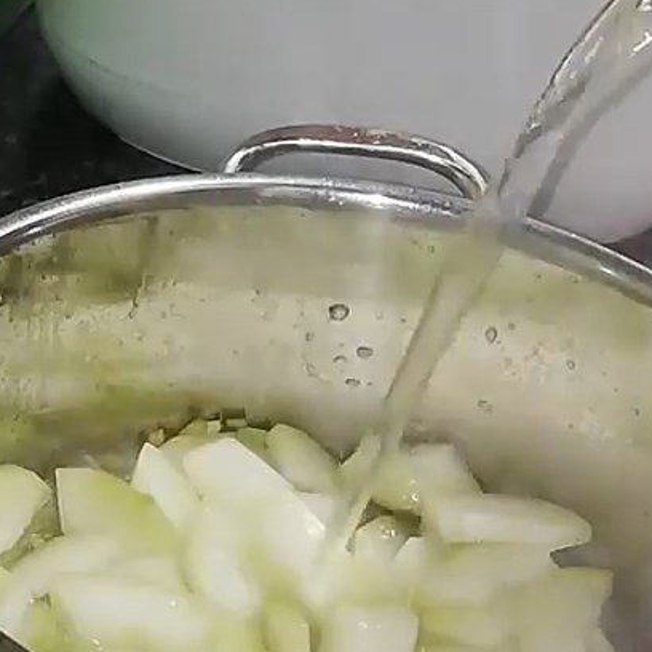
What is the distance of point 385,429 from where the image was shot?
2.35 feet

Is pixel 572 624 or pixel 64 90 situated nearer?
pixel 572 624

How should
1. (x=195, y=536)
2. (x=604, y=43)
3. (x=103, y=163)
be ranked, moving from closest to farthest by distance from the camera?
(x=604, y=43)
(x=195, y=536)
(x=103, y=163)

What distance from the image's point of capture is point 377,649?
2.15 feet

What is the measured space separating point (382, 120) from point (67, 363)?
0.16m

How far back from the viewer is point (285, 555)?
69cm

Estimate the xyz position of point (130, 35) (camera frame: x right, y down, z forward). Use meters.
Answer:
(-0.08, -0.12, 0.75)

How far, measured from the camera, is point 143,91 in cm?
76

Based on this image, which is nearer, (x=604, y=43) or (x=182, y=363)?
(x=604, y=43)

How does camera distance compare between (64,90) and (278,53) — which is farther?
(64,90)

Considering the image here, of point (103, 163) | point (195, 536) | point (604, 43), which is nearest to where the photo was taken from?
point (604, 43)

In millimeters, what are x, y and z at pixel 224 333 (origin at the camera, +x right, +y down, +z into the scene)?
(-42, 3, 737)

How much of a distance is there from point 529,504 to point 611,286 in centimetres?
11

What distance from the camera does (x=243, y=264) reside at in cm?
71

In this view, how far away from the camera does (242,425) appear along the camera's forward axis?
0.76 meters

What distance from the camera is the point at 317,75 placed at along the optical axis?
729mm

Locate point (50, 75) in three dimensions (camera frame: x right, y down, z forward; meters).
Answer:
(-0.14, -0.12, 0.88)

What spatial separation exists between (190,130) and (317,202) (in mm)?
106

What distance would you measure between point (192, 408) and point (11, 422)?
0.09 m

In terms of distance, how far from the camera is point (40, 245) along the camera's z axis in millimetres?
651

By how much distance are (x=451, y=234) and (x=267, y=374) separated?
11cm

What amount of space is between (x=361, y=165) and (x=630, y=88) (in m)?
0.13

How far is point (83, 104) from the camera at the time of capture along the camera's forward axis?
0.81 meters
